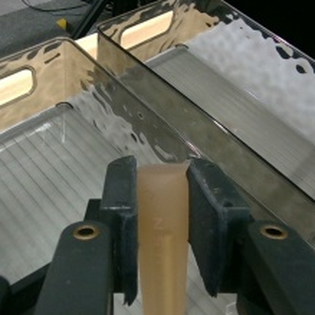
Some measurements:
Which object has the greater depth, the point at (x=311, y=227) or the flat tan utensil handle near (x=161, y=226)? point at (x=311, y=227)
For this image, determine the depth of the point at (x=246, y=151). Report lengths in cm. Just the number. 23.2
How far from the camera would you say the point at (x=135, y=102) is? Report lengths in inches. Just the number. 9.6
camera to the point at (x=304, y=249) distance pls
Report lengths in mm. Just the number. 67
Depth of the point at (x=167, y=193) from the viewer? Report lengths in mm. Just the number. 94
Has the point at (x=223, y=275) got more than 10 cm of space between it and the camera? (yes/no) No.
